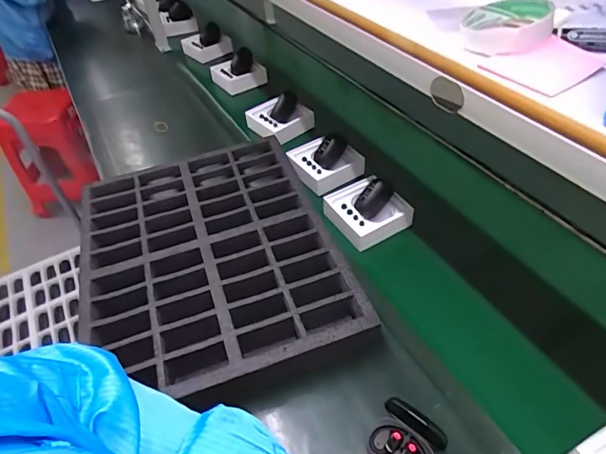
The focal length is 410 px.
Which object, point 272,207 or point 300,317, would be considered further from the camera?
point 272,207

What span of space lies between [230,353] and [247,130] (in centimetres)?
75.5

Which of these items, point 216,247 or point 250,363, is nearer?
point 250,363

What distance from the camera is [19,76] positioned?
2.063 meters

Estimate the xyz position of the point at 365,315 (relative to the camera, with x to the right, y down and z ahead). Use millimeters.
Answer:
(94, 134, 624)

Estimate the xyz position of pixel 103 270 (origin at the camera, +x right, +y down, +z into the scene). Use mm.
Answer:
(-353, 77, 731)

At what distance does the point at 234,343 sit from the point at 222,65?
3.723 ft

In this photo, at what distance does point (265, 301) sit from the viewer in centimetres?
66.0

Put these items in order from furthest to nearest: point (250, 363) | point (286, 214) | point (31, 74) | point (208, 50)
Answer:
point (31, 74) > point (208, 50) > point (286, 214) > point (250, 363)

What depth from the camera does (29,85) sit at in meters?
2.067

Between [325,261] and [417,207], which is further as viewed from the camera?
[417,207]

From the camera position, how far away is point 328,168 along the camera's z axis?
0.961 m

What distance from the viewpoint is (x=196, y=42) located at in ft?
5.279

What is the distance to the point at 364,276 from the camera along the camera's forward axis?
2.379ft

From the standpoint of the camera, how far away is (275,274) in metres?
0.697

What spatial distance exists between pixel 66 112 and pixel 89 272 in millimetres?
1474

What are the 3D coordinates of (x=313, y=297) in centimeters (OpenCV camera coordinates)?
(1.6, 11.2, 65.4)

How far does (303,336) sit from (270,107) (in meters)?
0.752

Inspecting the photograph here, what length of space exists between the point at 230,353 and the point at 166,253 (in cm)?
24.3

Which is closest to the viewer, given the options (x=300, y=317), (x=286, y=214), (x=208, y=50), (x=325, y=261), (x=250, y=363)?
(x=250, y=363)

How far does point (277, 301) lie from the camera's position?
2.156ft

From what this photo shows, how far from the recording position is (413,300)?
2.869 feet

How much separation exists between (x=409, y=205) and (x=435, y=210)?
0.175ft
